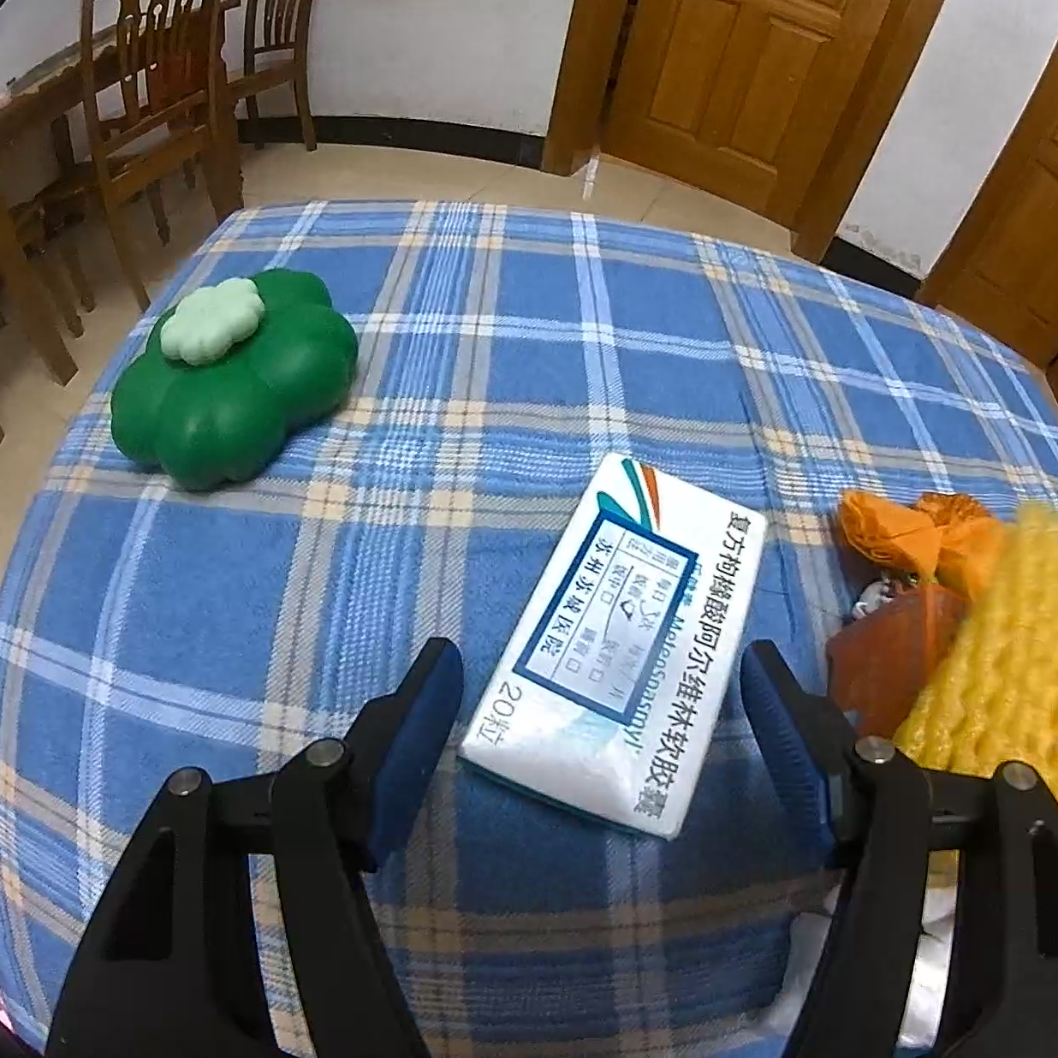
(1) How wide do my fingers need to spread to hold the white carton near <597, 712>? Measure in m.
Solution: About 0.049 metres.
(2) What's the distance between the green flower-shaped toy near <211, 422> and the white carton near <597, 712>? Measure in m.
Solution: I'd say 0.132 metres.
